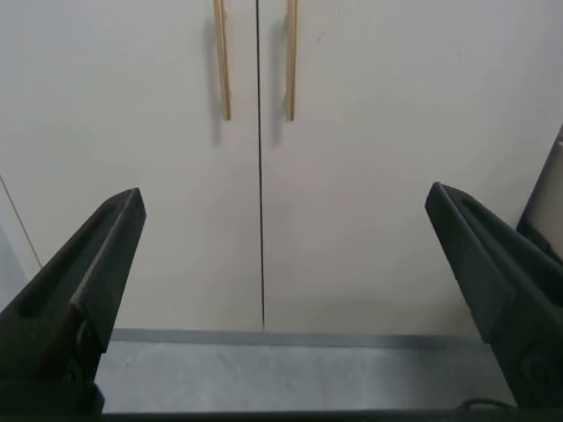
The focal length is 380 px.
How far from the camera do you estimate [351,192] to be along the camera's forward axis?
59.0 cm

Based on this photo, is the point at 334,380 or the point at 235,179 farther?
the point at 334,380

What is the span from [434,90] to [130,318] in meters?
0.667

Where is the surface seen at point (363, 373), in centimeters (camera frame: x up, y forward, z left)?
(-36.1, 85.4, -18.0)

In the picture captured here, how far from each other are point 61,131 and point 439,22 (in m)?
0.503

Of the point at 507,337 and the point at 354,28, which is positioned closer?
the point at 507,337

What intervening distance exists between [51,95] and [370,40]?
410mm

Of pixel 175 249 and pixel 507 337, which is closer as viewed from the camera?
pixel 507 337

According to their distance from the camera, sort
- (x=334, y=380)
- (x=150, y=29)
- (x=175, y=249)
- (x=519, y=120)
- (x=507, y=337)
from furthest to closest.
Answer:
(x=334, y=380) → (x=175, y=249) → (x=519, y=120) → (x=150, y=29) → (x=507, y=337)

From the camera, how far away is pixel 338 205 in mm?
604

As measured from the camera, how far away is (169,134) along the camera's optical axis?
1.722 ft

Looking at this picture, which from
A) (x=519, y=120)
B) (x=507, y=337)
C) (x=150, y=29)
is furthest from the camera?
(x=519, y=120)

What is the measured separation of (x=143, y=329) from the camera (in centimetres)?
85.0

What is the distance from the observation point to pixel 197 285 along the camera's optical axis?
0.700 meters

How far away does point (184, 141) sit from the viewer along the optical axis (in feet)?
1.744

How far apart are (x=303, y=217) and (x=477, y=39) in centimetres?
32.7

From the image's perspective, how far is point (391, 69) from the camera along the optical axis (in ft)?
1.590

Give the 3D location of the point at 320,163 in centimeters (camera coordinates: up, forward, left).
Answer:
(6.8, 56.0, -5.6)

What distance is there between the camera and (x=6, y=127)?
509 millimetres

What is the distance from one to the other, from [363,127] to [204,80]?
219 millimetres

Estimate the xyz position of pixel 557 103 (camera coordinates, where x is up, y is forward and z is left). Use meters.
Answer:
(0.139, 0.517, -0.358)

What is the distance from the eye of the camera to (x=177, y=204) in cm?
59.4

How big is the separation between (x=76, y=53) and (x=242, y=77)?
20.5 cm
